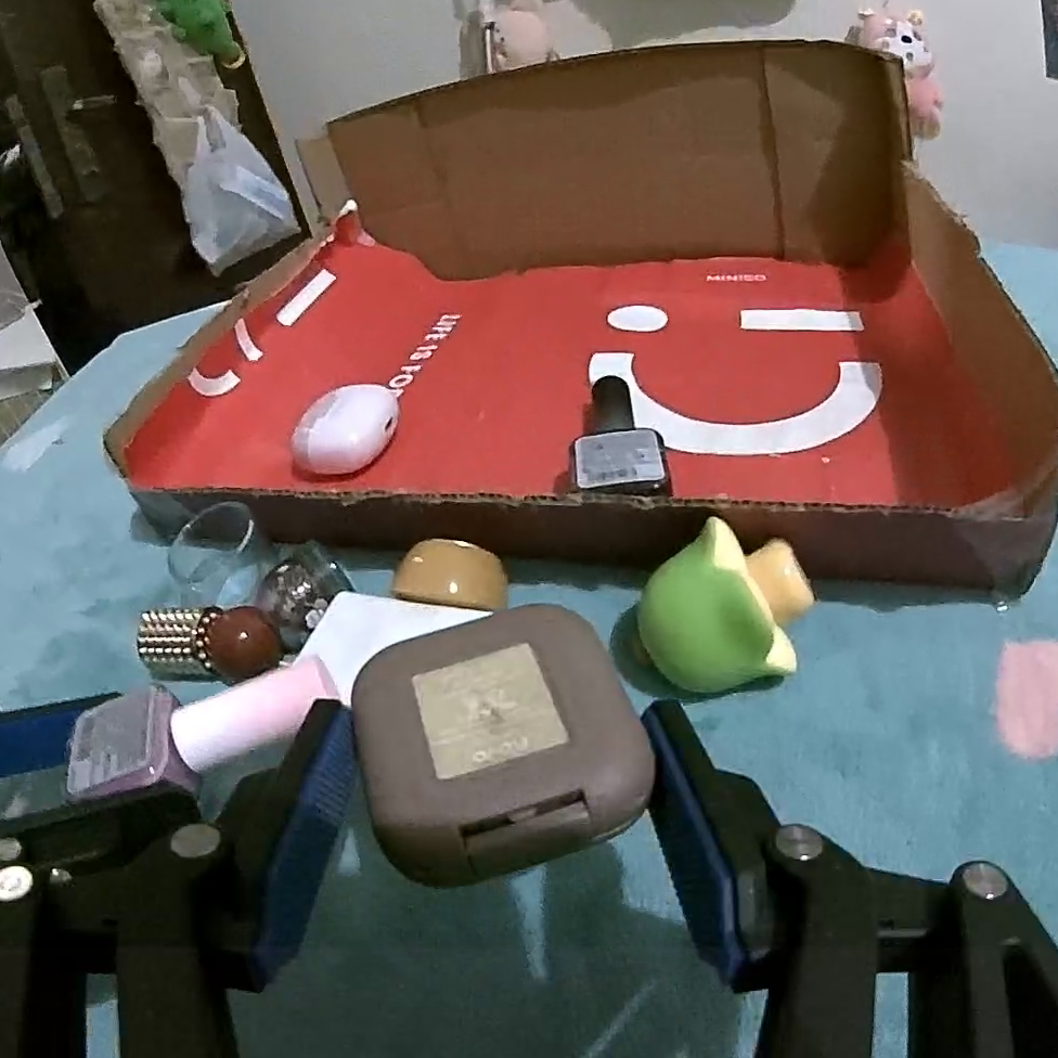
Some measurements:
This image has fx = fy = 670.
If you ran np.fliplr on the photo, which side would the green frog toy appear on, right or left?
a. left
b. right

a

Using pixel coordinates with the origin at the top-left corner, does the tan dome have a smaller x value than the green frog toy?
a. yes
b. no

a

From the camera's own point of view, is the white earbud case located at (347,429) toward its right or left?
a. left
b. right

a

